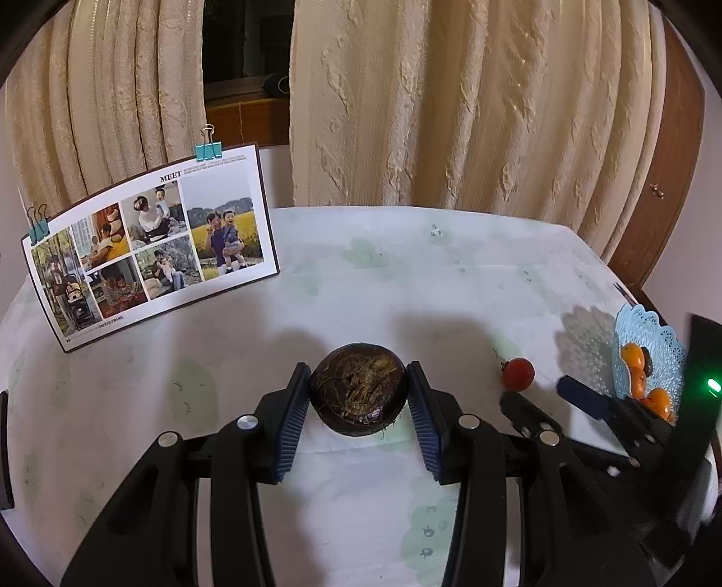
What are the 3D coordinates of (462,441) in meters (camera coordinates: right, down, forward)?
(0.030, 0.042, 0.069)

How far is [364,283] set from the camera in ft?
0.957

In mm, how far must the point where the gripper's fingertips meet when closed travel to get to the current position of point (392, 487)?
94

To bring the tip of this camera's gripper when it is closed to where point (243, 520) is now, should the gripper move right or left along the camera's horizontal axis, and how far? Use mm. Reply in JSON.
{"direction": "left", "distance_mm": 23}

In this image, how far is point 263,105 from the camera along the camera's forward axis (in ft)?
1.517

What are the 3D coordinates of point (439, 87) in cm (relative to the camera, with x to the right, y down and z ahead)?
(17.1, -44.5, 44.4)

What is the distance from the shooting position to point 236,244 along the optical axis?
25.8 cm

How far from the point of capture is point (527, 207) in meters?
0.699

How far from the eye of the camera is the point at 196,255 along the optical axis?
0.784 ft

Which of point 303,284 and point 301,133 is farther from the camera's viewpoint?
point 301,133

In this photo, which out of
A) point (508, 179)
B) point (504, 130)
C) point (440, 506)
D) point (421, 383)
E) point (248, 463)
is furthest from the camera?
point (508, 179)

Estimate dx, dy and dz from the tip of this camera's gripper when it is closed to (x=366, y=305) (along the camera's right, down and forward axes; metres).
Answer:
(0.008, -0.027, 0.138)

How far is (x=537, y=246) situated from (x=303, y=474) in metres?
0.457

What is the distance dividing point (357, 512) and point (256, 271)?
0.242 metres

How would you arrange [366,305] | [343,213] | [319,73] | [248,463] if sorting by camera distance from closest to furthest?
[248,463] → [366,305] → [343,213] → [319,73]

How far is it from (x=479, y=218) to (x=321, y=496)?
0.417m

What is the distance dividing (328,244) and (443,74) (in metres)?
0.450

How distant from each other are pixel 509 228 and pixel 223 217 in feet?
1.377

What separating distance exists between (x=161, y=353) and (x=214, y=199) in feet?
0.503

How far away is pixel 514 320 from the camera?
266 mm

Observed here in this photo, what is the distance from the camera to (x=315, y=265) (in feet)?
1.014

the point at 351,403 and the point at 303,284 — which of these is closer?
the point at 351,403

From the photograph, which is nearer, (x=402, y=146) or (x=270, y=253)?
(x=270, y=253)

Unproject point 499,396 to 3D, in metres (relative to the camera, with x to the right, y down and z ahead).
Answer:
(0.119, 0.083, 0.201)

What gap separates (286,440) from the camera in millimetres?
76

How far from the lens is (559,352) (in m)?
0.235

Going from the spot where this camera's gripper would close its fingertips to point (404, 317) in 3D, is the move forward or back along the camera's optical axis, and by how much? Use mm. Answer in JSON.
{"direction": "forward", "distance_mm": 130}
